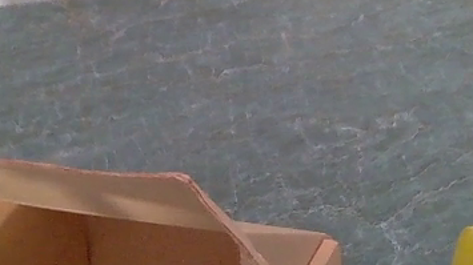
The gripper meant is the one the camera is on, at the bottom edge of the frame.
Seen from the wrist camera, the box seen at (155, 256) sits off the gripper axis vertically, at 143mm down.
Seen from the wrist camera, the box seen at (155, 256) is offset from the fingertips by 31mm left.
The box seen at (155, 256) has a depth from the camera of 276mm.
